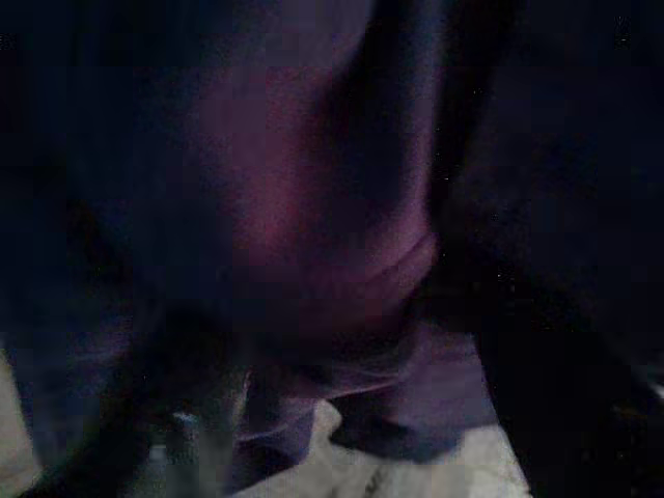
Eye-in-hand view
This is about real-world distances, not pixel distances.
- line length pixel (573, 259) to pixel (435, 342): 3.0cm
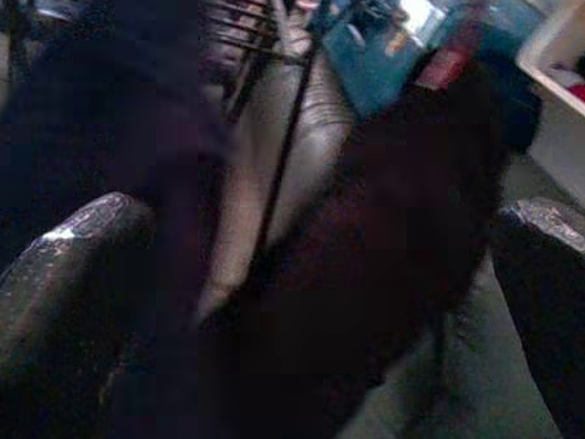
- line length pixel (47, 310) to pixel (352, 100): 90.1cm
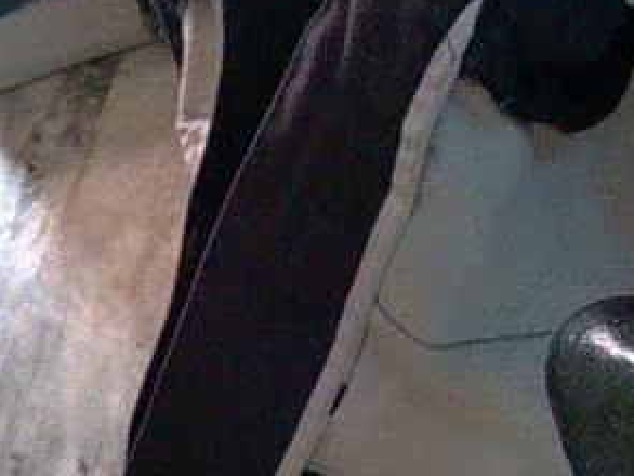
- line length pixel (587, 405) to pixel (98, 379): 95.5cm
